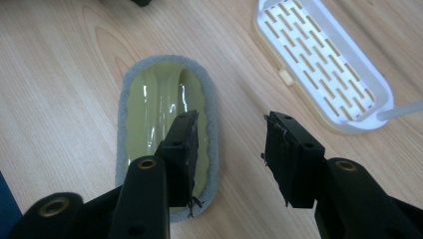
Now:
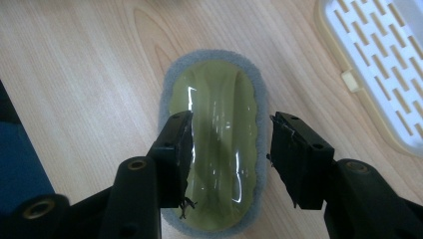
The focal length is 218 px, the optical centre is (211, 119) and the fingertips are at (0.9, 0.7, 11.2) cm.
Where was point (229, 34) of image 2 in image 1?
[181, 44]
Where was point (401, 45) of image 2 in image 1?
[321, 45]
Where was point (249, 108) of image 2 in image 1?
[197, 100]
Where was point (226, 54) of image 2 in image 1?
[176, 58]
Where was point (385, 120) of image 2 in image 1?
[317, 106]
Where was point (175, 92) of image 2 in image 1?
[131, 91]
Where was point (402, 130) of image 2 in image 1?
[331, 113]
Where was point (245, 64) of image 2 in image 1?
[193, 65]
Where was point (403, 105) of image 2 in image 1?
[329, 91]
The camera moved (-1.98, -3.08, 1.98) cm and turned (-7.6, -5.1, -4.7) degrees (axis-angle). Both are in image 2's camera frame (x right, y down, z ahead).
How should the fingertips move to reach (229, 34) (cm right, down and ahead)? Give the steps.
In image 1: (181, 44)
Lens distortion: small
With the camera's turn undone = (181, 44) rotated by (7.6, 5.1, 4.7) degrees = (207, 9)
Disparity in y = 9 − 34 = -25 px
Pixels from centre = 9 − 119 = -110 px
Depth = (focal length × move down − pixels from centre × move ahead) / disparity = (218 × (-3.08) − (-110) × 1.98) / (-25) = (-671.44 − (-217.8)) / (-25) = -453.64 / (-25) = 18.1 cm
Right of the camera = (x − centre x) × depth / focal length = (229 − 211) × 18.1 / 218 = 1.5 cm
Down from the camera = (y − centre y) × depth / focal length = (34 − 119) × 18.1 / 218 = -7.1 cm
From the fingertips = (right, down, depth) − fingertips = (1.5, -7.1, 18.1) − (0.9, 0.7, 11.2) = (0.6, -7.8, 6.9) cm
Between the fingers? no
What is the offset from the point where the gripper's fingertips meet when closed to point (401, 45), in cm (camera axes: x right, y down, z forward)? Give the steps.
In image 1: (321, 45)
Lens distortion: small
With the camera's turn undone = (321, 45) rotated by (7.6, 5.1, 4.7) degrees = (361, 17)
Disparity in x = 361 − 401 = -40 px
Pixels from centre = 361 − 211 = 150 px
Depth = (focal length × move right − pixels from centre × move ahead) / disparity = (218 × (-1.98) − 150 × 1.98) / (-40) = (-431.64 − 297) / (-40) = -728.64 / (-40) = 18.2 cm
Right of the camera ≈ 16.1 cm
Down from the camera ≈ -6.3 cm
From the fingertips = (right, down, depth) − fingertips = (16.1, -6.3, 18.2) − (0.9, 0.7, 11.2) = (15.2, -7.0, 7.0) cm
Between the fingers? no
